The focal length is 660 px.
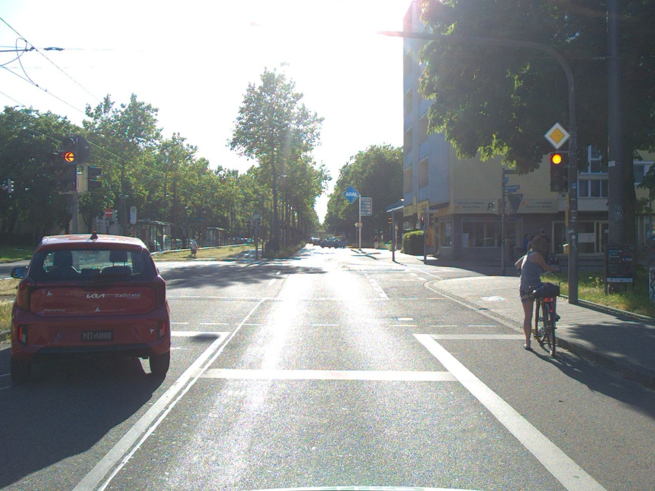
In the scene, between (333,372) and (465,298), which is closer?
(333,372)

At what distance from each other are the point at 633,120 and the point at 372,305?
9.99 metres

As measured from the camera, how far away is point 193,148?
7857cm

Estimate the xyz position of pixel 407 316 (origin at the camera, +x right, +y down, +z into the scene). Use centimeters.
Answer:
(158, 134, 1303)

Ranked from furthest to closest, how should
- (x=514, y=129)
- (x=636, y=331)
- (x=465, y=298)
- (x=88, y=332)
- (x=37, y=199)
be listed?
(x=37, y=199)
(x=514, y=129)
(x=465, y=298)
(x=636, y=331)
(x=88, y=332)

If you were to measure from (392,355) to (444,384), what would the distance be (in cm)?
164

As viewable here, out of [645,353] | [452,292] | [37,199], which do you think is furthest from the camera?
[37,199]

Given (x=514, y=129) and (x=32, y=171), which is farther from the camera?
(x=32, y=171)

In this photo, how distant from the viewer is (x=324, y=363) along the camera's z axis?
8.23 meters

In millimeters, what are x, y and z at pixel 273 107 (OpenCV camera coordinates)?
(-4302, -10506, 52668)

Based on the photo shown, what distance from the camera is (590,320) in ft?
38.9

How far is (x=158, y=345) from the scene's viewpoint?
6.95 m

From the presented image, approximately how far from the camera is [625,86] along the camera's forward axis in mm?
18334

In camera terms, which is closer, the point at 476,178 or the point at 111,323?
the point at 111,323

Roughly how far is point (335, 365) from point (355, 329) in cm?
301

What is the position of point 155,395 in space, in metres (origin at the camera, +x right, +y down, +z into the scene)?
(-1.68, 1.40, 6.50)

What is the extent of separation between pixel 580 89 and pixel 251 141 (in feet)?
127

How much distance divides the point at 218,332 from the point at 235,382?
12.5 feet

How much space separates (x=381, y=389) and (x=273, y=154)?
48.6 m

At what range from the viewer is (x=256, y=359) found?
8.42 meters

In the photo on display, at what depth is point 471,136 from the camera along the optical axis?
58.3ft

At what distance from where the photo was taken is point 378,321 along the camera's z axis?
40.5 ft

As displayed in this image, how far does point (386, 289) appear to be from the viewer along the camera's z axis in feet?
65.6
